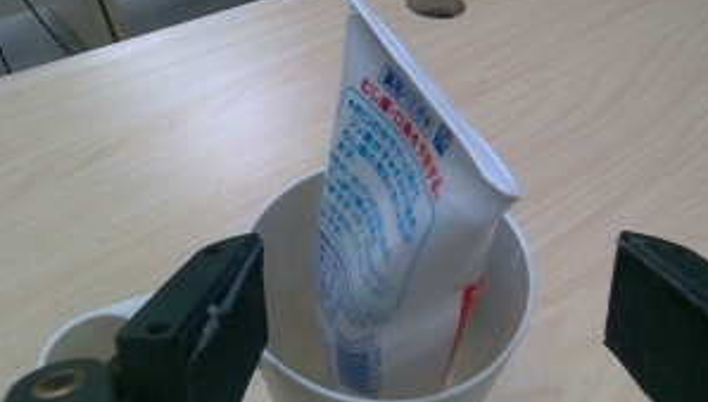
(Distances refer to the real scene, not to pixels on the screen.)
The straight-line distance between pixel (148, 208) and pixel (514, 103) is 9.0 in.
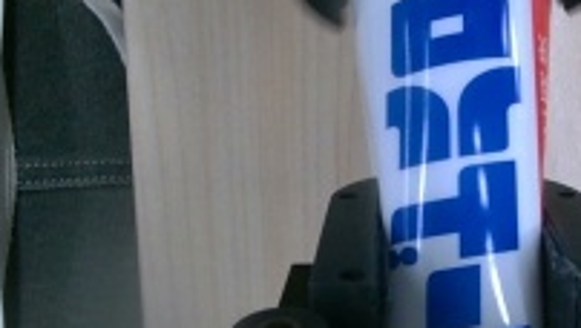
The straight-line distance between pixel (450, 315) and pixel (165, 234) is 4.7 in.
